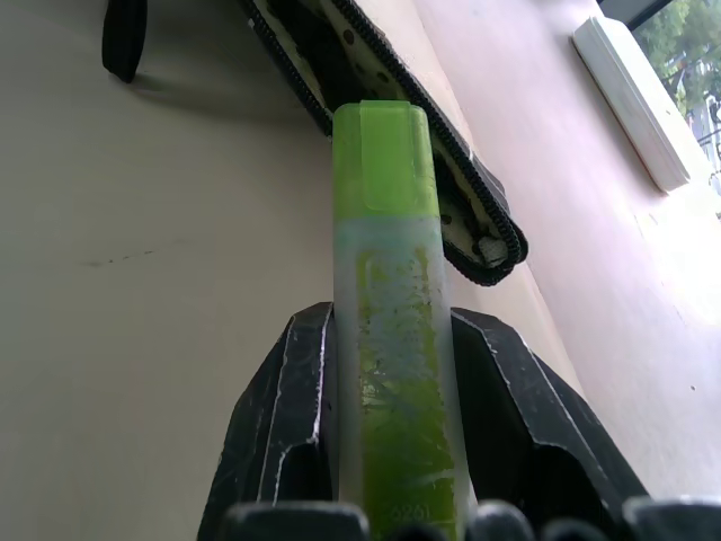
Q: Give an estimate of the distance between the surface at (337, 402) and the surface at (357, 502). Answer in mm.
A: 16
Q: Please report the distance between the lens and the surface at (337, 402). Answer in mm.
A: 77
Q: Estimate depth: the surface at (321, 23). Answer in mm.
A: 152
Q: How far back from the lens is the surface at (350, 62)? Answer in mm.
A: 152
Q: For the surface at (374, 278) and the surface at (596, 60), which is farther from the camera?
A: surface at (596, 60)
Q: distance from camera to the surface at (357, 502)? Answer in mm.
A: 72
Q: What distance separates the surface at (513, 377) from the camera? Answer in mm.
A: 67
